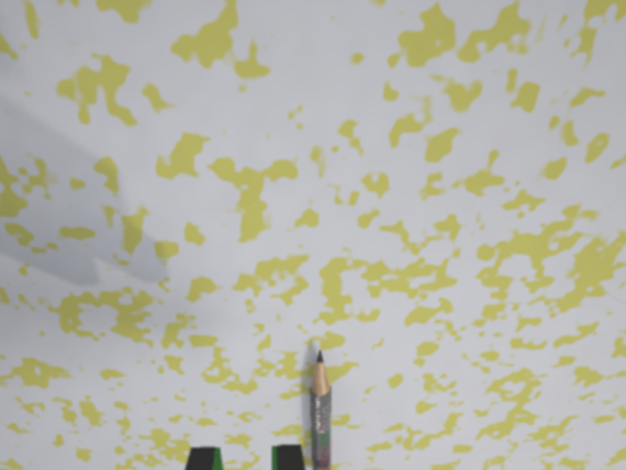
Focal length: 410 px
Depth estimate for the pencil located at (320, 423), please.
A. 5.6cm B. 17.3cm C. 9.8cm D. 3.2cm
B. 17.3cm
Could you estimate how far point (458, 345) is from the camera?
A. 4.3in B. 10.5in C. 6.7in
C. 6.7in
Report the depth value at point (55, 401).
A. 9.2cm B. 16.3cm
B. 16.3cm
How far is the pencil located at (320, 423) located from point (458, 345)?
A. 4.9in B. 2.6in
B. 2.6in
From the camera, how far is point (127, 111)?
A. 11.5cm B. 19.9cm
A. 11.5cm
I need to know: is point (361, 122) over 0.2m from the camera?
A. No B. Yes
A. No
